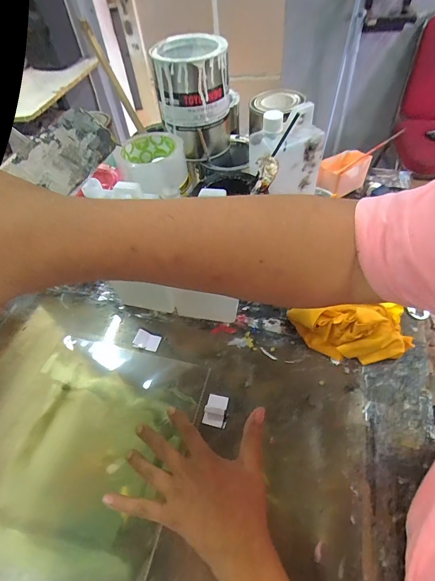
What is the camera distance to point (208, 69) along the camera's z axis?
430 mm

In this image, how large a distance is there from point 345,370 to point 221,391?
17.7 centimetres

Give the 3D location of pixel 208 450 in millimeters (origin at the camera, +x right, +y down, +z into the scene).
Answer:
(-10, 185, 381)

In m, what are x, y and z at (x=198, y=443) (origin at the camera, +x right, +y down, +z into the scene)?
(-0.022, 0.181, 0.388)

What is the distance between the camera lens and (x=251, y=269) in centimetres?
22.1

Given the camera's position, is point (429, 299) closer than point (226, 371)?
Yes

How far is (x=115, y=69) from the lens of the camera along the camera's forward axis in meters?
1.820

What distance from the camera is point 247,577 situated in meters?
0.288

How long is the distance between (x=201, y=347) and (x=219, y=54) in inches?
15.58

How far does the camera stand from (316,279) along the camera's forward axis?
0.808ft

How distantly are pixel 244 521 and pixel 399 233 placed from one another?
29.8 cm

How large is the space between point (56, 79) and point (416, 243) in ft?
5.369

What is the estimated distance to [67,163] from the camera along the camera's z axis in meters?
0.225

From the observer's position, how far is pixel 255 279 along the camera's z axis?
0.228 m

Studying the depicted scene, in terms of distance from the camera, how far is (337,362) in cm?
46.9

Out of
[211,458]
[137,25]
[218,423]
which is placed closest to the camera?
[211,458]

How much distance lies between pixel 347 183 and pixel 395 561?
24.78 inches

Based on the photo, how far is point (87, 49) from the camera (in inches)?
62.05

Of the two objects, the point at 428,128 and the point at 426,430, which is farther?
the point at 428,128

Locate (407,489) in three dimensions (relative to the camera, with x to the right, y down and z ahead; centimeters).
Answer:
(21.5, 22.5, 37.2)

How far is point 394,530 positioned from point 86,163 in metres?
0.460

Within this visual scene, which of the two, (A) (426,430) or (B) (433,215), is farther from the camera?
(A) (426,430)

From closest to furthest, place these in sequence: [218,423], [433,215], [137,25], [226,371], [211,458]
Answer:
[433,215], [211,458], [218,423], [226,371], [137,25]
